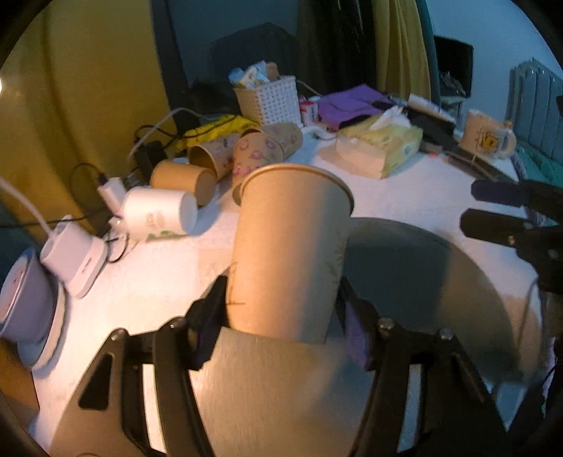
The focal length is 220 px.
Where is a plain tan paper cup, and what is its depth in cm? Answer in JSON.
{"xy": [289, 246], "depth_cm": 9.2}
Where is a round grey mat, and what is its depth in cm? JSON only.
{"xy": [422, 281], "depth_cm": 15.6}
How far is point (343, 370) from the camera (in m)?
0.12
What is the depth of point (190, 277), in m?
0.21
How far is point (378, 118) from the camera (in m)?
0.27
